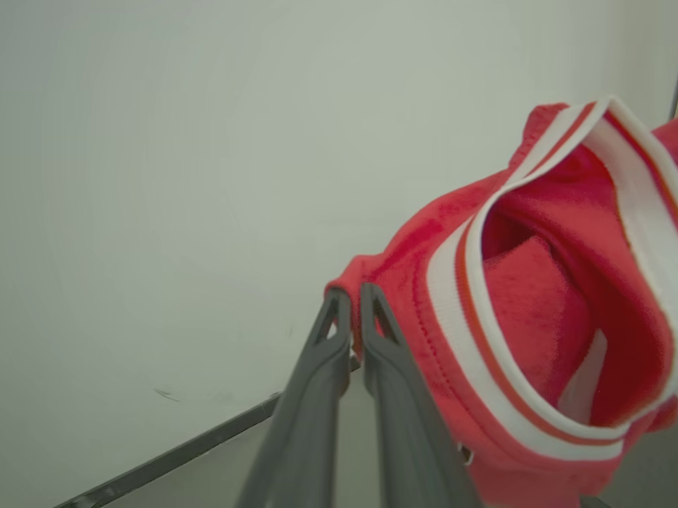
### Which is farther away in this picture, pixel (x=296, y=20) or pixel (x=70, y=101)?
pixel (x=296, y=20)

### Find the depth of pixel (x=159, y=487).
around 675 mm

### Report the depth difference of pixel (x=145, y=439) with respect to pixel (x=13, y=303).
around 152 mm

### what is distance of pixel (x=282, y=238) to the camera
around 715 mm

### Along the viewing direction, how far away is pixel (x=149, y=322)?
around 635 mm

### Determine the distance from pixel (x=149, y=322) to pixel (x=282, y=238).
around 290 mm

